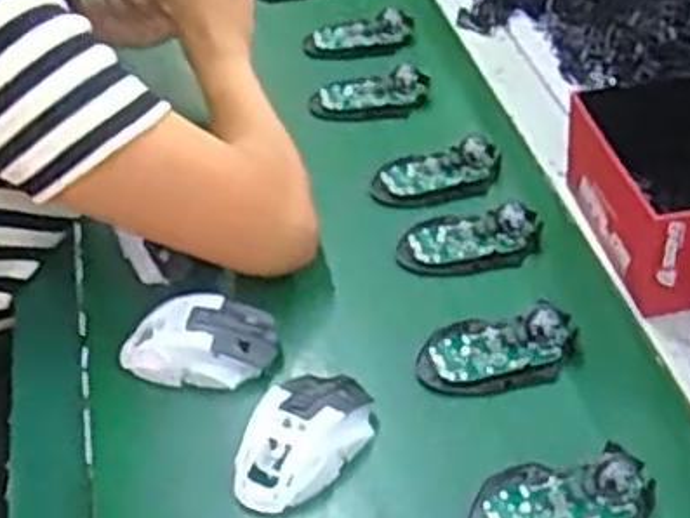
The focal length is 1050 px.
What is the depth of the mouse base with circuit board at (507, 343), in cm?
75.5
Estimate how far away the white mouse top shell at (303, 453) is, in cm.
69.9
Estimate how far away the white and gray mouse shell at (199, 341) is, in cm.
77.8
